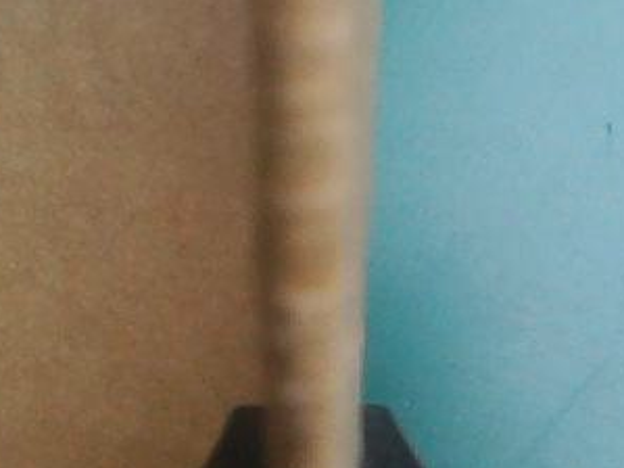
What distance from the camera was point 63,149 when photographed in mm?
197

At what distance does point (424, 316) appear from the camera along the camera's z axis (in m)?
0.369

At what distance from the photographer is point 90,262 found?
7.86 inches

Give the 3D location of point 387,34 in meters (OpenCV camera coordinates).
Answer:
(0.029, -0.077, 0.398)

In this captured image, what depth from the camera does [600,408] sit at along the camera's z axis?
13.93 inches

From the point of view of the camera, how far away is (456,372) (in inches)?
14.30

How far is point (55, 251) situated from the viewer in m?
0.200

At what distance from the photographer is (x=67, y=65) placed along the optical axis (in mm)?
194

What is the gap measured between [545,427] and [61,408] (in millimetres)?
201

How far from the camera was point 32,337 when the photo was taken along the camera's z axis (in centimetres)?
20.2

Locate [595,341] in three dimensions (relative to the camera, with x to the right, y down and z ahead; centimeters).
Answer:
(9.8, 3.7, 35.9)

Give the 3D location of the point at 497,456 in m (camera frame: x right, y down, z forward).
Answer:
(0.063, 0.076, 0.355)

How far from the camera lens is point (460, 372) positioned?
1.191 feet
